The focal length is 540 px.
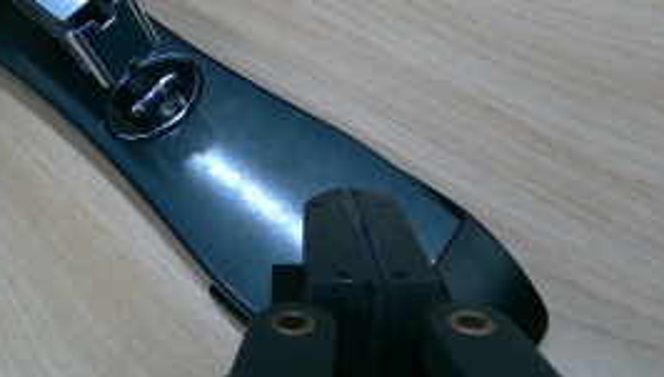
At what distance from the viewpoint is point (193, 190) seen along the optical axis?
0.13 metres

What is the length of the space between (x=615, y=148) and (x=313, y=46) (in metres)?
0.09

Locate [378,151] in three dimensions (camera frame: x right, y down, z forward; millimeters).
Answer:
(12, -10, 145)

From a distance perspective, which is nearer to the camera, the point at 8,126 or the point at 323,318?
the point at 323,318

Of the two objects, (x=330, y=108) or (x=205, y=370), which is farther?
(x=330, y=108)

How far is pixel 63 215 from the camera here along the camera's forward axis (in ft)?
0.48

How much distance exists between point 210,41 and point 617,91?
0.12m

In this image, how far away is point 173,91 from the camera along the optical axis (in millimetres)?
143

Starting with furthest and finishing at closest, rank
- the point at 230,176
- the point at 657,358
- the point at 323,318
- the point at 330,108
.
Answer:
the point at 330,108 > the point at 230,176 > the point at 657,358 > the point at 323,318

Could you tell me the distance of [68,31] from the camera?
12.3cm

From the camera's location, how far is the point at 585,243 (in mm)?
126

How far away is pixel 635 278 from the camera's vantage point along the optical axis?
0.397 ft

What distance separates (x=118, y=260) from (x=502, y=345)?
10.7 centimetres

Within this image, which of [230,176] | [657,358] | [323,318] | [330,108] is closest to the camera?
[323,318]

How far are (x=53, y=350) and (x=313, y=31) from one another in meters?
0.12

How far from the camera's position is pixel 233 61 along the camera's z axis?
6.55 inches

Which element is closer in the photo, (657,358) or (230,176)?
(657,358)

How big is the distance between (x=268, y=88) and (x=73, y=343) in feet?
0.28

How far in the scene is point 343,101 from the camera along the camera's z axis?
0.506 ft

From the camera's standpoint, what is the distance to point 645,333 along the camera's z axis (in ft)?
0.38

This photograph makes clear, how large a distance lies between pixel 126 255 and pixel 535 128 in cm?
11.1

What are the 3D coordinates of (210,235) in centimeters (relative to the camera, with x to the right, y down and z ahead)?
(-2.9, 1.1, 12.7)

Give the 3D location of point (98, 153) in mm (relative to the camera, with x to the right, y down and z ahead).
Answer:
(-69, -10, 156)
